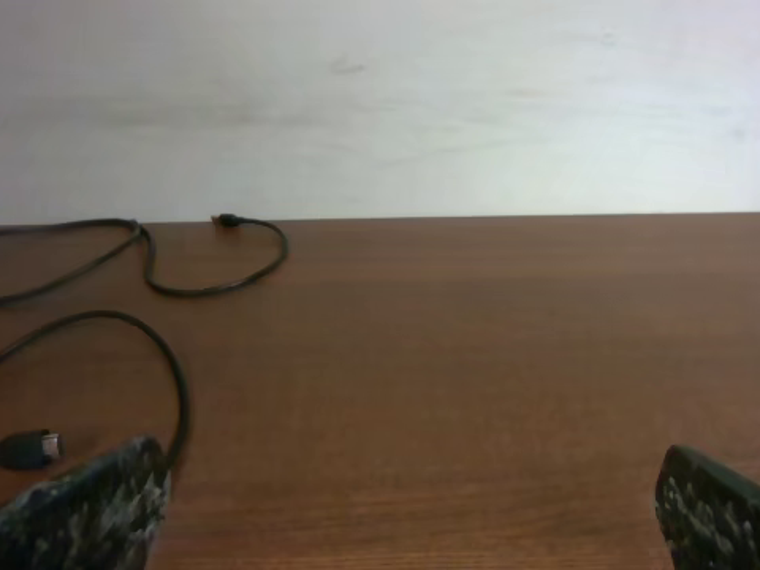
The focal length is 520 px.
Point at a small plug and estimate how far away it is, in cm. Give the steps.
Position in the image: (29, 450)
Edges: (23, 432), (29, 469)
Size in pixels = √((29 − 23)² + (469 − 432)²) = 37 px
Actual size ≈ 2.2 cm
Depth = focal length × actual size / size in pixels = 520 × 2.2 / 37 = 30.9 cm
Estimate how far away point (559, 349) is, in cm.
39.7
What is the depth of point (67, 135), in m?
0.55
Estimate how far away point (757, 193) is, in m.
0.62
